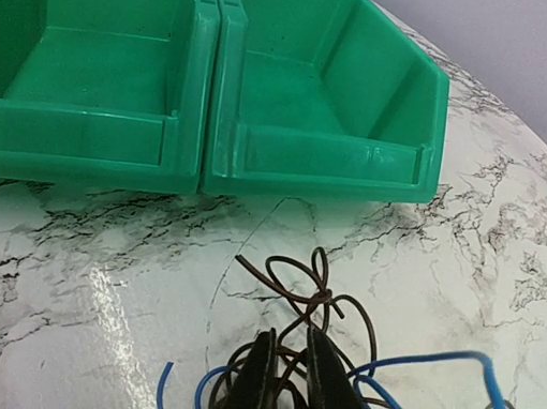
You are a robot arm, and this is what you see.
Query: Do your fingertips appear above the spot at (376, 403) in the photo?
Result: yes
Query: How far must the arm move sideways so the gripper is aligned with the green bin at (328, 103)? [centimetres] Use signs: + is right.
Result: 2.8
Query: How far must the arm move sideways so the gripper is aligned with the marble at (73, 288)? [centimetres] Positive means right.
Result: -8.1
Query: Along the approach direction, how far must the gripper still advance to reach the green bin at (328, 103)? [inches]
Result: 7.6
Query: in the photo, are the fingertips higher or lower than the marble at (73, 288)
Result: lower
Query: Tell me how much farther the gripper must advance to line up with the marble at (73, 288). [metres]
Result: 0.020
